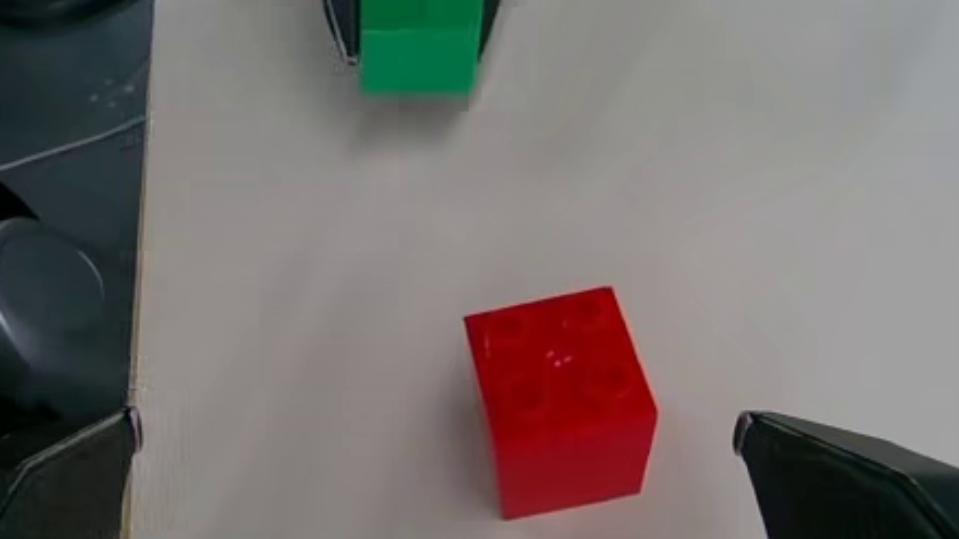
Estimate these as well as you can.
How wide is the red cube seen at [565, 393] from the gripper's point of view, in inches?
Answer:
Maybe 1.2 in.
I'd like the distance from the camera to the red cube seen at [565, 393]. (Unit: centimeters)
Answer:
Around 15.6 cm.
